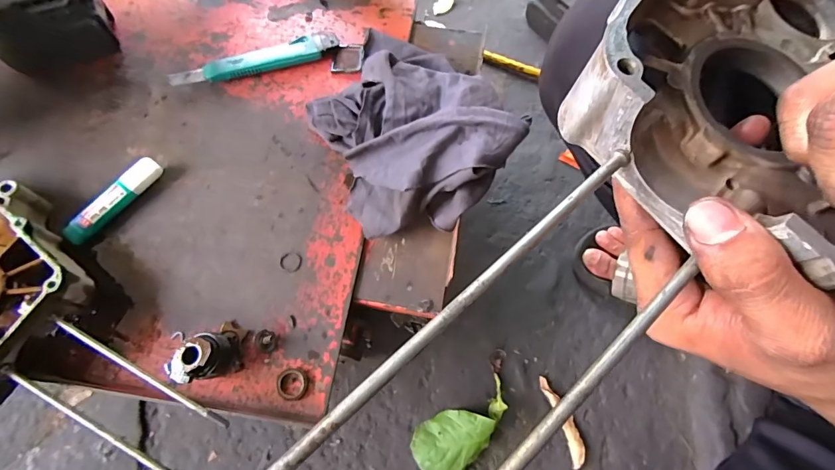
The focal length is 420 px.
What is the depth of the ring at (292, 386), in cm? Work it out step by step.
Edges: (276, 384), (309, 384)
True size ≈ 2.9 cm
Size in the image = 309 − 276 = 33 px
Depth = focal length × true size ÷ size in the image = 420 × 2.9 ÷ 33 = 36.9 cm
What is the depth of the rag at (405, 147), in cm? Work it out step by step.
Edges: (494, 89), (365, 236)
True size ≈ 20.8 cm
Size in the image = √((494 − 365)² + (236 − 89)²) = 196 px
Depth = focal length × true size ÷ size in the image = 420 × 20.8 ÷ 196 = 44.6 cm
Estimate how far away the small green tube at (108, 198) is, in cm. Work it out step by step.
Edges: (68, 241), (156, 161)
True size ≈ 11.8 cm
Size in the image = √((156 − 68)² + (241 − 161)²) = 119 px
Depth = focal length × true size ÷ size in the image = 420 × 11.8 ÷ 119 = 41.6 cm
